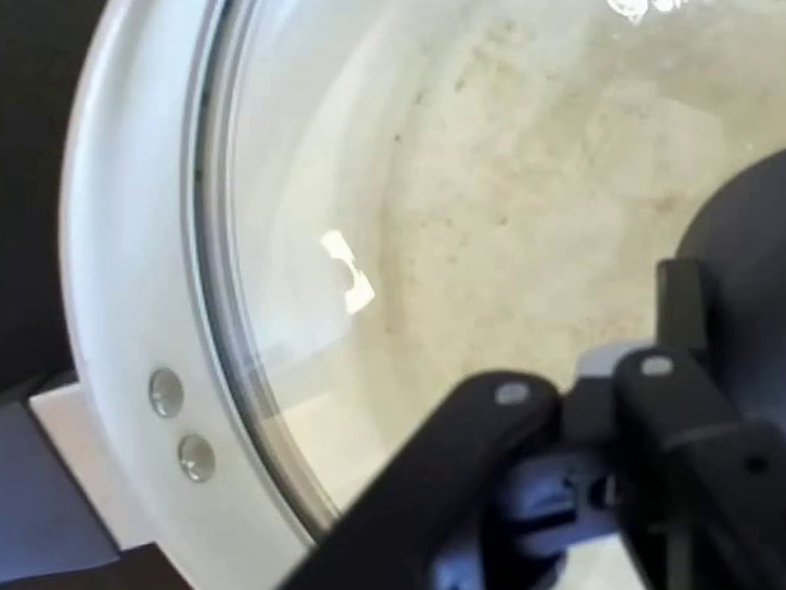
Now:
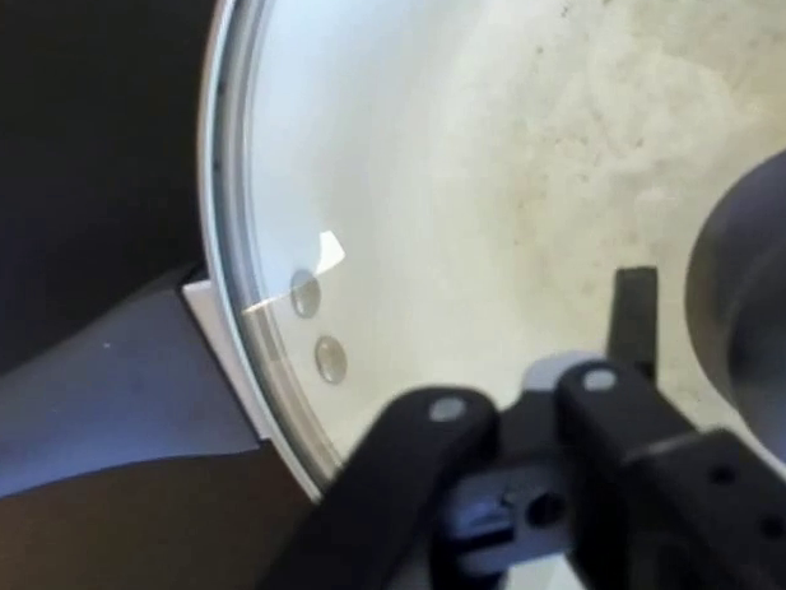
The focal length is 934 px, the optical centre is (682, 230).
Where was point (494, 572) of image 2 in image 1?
on the gripper
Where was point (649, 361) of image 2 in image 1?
on the gripper
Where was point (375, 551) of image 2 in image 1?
on the gripper
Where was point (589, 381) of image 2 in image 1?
on the gripper
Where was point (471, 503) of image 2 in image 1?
on the gripper
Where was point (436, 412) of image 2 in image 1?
on the gripper
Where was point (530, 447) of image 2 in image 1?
on the gripper
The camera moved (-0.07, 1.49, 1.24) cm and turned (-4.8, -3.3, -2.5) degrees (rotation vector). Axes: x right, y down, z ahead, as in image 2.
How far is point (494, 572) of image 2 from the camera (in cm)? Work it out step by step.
Match in image 1: it moves with the camera, so can't triangulate
Estimated depth ≈ 11.7 cm
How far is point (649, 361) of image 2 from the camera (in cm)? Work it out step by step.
Match in image 1: it moves with the camera, so can't triangulate
Estimated depth ≈ 13.1 cm
